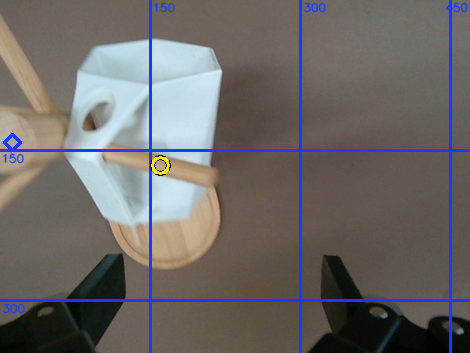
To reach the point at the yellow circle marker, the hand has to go left.
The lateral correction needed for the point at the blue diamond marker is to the left.
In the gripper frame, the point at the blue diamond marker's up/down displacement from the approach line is 67 millimetres up.
